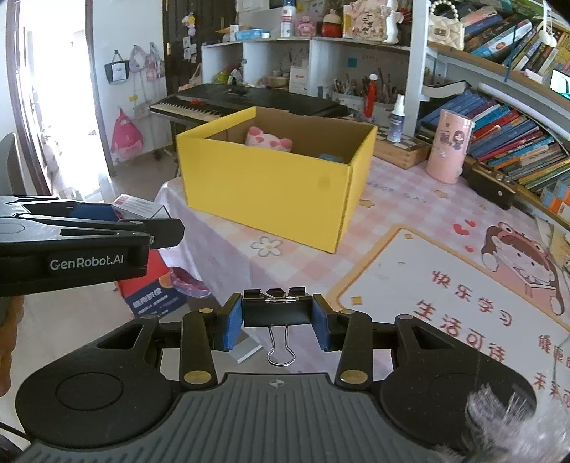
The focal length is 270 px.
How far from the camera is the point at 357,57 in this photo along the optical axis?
2.845 ft

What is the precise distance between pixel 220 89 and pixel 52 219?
3.890 feet

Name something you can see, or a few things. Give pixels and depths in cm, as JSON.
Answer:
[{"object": "pink canister", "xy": [449, 151], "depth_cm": 46.6}, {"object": "table", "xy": [392, 213], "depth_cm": 39.9}]

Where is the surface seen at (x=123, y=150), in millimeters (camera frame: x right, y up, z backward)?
(-1426, 818, -2119)

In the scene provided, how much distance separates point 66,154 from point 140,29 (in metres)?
1.573

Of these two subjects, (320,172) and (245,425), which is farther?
(320,172)

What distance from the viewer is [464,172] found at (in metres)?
0.545

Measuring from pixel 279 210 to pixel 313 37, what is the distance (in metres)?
0.783

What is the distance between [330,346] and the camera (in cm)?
9.2

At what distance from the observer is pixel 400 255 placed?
32.2 cm

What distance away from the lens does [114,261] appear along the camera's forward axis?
0.316ft

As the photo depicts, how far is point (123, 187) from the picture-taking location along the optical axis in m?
2.017

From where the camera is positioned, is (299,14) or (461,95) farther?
(299,14)

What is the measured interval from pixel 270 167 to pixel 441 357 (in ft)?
0.854

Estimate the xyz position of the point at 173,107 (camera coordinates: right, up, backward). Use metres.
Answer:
(-0.447, 0.568, -1.006)

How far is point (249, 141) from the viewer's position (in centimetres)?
44.5

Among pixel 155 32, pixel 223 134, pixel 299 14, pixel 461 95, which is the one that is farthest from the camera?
pixel 155 32

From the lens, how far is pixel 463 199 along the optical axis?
1.506ft
